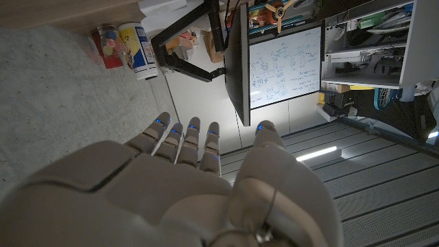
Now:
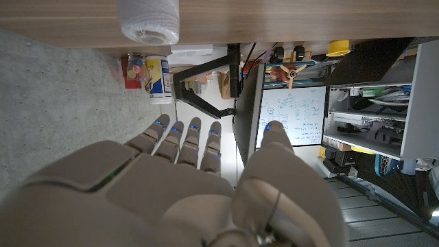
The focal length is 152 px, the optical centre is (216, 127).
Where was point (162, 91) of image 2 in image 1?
[145, 63]
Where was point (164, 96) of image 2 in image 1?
[149, 68]
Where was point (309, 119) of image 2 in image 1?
[305, 66]
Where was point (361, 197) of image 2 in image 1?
[360, 134]
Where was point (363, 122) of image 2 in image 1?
[361, 57]
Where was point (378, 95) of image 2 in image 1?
[378, 23]
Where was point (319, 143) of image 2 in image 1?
[317, 90]
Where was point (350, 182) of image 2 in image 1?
[350, 122]
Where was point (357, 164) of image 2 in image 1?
[356, 103]
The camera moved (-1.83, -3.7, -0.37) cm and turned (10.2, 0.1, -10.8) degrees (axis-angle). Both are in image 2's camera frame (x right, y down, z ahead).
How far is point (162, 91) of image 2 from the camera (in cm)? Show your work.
In image 1: (145, 63)
Lens distortion: small, but non-square pixels can throw off triangulation
Depth by eye ≈ 73.0 cm
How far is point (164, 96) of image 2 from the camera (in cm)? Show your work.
In image 1: (149, 68)
Lens distortion: small, but non-square pixels can throw off triangulation
Depth by eye ≈ 74.2 cm
